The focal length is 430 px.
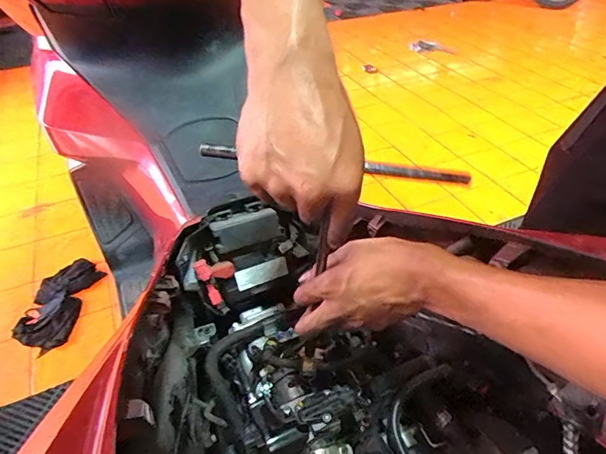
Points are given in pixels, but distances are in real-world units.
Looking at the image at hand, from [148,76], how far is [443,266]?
2.025 feet

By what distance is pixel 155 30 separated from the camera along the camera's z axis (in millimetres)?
704

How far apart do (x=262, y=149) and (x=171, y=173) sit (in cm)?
43.8

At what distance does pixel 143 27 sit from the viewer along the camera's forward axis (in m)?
0.700

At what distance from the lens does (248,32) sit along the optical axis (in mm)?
292

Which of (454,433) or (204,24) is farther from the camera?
(204,24)

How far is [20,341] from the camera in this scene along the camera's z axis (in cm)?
116.8

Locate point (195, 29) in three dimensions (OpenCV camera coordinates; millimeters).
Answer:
(-182, -338, 732)

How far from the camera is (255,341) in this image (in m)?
0.598

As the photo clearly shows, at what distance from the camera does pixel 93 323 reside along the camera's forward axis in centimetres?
120.7

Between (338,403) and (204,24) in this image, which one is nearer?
(338,403)

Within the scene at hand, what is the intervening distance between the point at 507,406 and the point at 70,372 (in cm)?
104.1

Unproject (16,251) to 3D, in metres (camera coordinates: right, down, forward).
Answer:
(-0.952, 0.082, 1.450)

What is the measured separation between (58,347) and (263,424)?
90.5 cm

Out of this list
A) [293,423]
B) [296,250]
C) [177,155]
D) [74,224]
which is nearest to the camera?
[293,423]

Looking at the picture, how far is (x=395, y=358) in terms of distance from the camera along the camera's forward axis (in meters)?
0.555

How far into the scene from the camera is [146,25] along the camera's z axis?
69.4 centimetres

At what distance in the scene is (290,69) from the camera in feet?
0.908

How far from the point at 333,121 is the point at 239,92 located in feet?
1.716

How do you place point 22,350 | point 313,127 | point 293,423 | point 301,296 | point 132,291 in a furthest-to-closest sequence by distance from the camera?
point 22,350, point 132,291, point 293,423, point 301,296, point 313,127

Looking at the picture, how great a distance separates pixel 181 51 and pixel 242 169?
0.547 meters

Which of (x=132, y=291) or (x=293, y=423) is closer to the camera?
(x=293, y=423)

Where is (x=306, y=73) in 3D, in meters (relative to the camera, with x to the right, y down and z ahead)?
(0.002, -0.100, 0.277)
